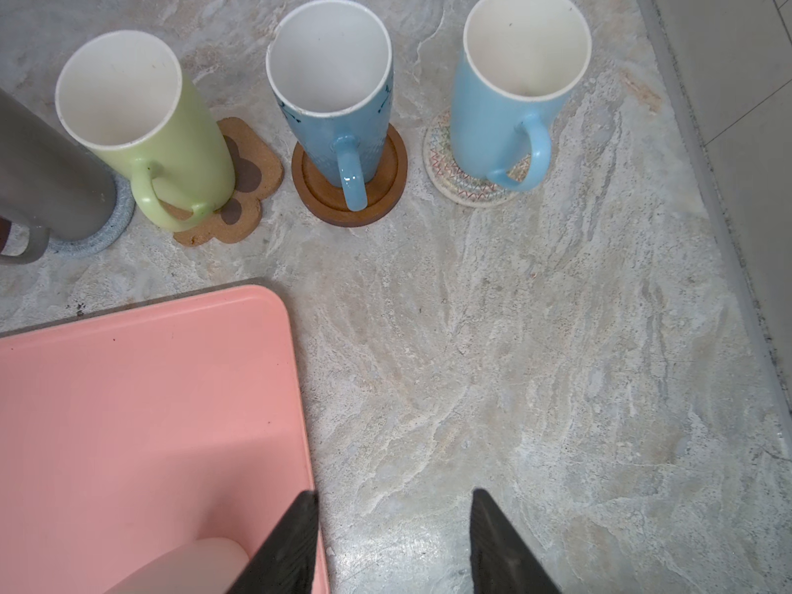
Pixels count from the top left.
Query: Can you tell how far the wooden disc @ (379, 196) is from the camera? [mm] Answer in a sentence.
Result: In camera coordinates, the wooden disc @ (379, 196) has a depth of 309 mm.
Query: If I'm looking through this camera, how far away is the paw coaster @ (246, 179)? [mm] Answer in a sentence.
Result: The paw coaster @ (246, 179) sits 318 mm from the camera.
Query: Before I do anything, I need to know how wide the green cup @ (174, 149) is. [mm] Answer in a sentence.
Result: The green cup @ (174, 149) has a width of 75 mm.
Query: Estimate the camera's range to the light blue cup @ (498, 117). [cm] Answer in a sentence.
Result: The camera is separated from the light blue cup @ (498, 117) by 23 cm.
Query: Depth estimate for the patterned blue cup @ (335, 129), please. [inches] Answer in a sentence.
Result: The patterned blue cup @ (335, 129) appears at a camera distance of 9 in.
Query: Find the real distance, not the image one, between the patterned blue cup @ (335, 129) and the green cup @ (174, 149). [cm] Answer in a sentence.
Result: The vector from the patterned blue cup @ (335, 129) to the green cup @ (174, 149) has a length of 11 cm.
